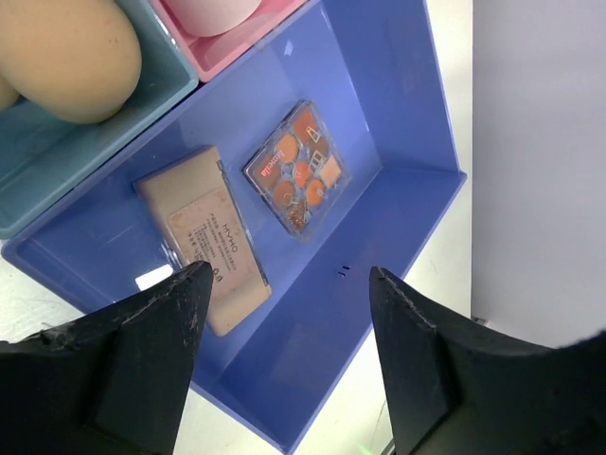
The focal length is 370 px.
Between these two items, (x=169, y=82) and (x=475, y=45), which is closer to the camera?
(x=169, y=82)

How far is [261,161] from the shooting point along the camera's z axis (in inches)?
8.83

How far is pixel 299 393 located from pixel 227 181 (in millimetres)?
126

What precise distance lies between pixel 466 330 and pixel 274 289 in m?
0.19

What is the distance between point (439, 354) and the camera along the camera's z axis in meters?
0.07

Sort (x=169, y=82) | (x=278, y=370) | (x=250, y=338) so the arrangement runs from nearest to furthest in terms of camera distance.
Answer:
1. (x=169, y=82)
2. (x=278, y=370)
3. (x=250, y=338)

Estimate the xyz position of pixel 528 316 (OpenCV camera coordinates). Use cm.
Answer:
(33.8, 12.7, 55.1)

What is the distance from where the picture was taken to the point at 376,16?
0.23 meters

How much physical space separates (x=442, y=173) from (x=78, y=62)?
25.1cm

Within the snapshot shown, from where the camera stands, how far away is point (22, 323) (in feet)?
0.53

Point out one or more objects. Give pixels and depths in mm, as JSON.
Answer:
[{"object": "multicolour palette", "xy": [299, 170], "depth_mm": 247}, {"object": "tan sponge", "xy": [67, 52], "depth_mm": 100}, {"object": "pinkish-tan palette", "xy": [204, 242], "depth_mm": 200}, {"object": "blue-and-pink divided tray", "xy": [418, 114], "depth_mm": 261}]

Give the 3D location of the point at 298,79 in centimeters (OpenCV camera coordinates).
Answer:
(-0.3, -9.8, 23.9)

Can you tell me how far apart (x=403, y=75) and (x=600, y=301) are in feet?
1.43

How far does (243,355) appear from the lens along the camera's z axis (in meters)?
0.24

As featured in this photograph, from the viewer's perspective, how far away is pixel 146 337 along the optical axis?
9.1 cm

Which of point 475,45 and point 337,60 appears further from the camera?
point 475,45

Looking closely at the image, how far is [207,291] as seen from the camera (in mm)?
147

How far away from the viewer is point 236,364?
0.796ft
